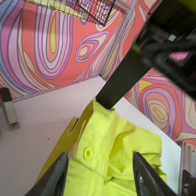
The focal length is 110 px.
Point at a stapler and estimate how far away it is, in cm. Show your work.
Location: (10, 112)
Opposite edges: (2, 87), (15, 129)
Apparent size = sqrt((15 - 2)^2 + (129 - 87)^2) = 44 px
Actual size ≈ 15.6 cm
Depth = focal length * actual size / apparent size = 110 * 15.6 / 44 = 39.0 cm
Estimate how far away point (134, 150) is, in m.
0.325
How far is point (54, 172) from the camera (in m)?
0.071
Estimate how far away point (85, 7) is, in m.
0.468
